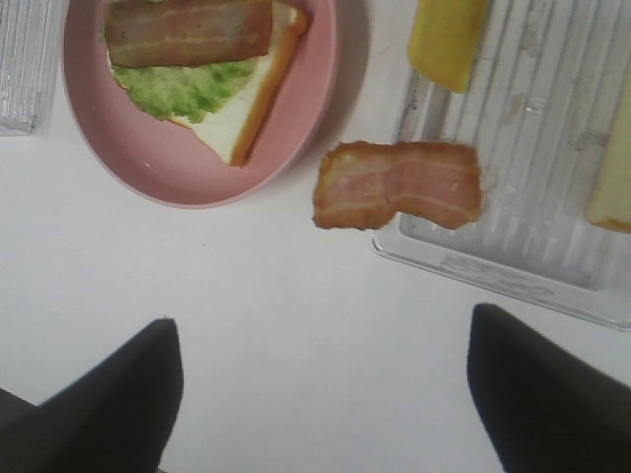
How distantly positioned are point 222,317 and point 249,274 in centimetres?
4.0

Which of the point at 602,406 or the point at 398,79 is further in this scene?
the point at 398,79

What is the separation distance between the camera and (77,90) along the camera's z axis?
0.355 m

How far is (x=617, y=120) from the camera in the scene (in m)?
0.270

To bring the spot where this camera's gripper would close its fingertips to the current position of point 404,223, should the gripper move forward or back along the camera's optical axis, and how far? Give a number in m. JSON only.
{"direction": "forward", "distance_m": 0.191}

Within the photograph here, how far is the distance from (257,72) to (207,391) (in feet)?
0.760

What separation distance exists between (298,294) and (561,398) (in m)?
0.264

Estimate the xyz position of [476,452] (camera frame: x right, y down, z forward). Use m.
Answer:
(0.099, 0.144, 0.305)

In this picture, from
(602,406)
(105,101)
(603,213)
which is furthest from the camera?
(105,101)

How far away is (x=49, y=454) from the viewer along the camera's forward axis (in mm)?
67

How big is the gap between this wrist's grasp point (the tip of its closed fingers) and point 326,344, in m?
0.220

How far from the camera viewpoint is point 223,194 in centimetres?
32.9

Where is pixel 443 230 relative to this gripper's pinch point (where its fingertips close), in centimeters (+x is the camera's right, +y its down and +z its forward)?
(7.9, -2.4, 18.4)

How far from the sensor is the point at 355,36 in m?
0.316

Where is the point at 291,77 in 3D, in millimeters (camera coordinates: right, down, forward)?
(-16, -93, 325)

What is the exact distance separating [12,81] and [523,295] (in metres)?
0.422

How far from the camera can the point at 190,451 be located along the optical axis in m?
0.376

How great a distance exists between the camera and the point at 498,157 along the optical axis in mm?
291

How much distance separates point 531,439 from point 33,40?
45.0 cm

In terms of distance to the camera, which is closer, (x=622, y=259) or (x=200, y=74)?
(x=622, y=259)

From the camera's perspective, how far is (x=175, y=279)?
1.218ft

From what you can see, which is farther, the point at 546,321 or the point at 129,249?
the point at 129,249

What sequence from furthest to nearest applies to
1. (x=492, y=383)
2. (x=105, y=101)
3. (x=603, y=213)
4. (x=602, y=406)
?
(x=105, y=101)
(x=603, y=213)
(x=492, y=383)
(x=602, y=406)

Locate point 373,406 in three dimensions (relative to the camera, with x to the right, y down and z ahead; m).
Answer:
(0.038, 0.124, 0.326)

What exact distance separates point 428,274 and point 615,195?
0.361ft

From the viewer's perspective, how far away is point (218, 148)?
32.5cm

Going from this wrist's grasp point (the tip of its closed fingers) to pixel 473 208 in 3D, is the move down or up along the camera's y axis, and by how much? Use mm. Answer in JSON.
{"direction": "up", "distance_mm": 37}
